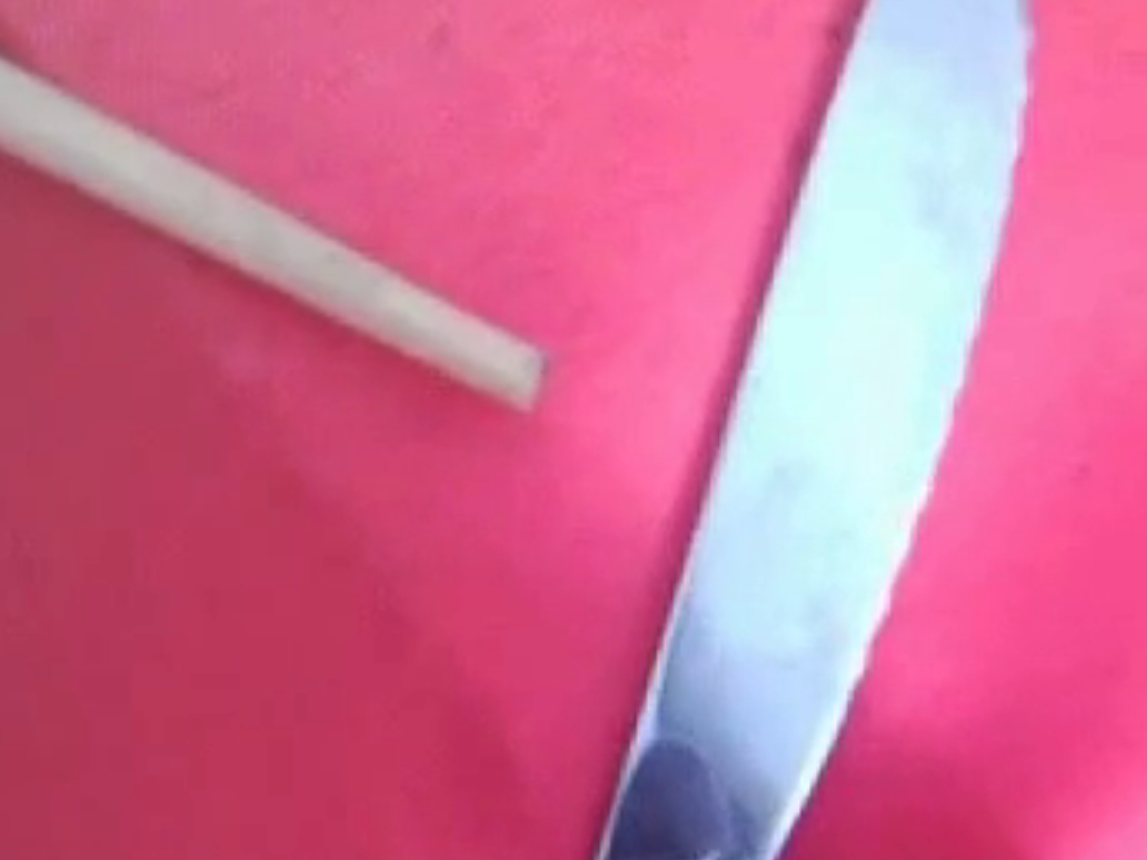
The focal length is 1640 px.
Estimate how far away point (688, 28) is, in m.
0.133
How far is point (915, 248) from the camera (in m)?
0.131
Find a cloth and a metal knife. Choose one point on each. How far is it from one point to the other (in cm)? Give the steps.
Cloth: at (115, 628), depth: about 12.5 cm
Metal knife: at (888, 261), depth: about 13.1 cm
Gap across the image: about 6.6 cm
Depth gap = 13.1 - 12.5 = 0.6 cm
Straight-line distance = sqrt(gap across the image^2 + depth gap^2) = sqrt(6.6^2 + 0.6^2) = 6.6 cm
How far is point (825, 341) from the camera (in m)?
0.130
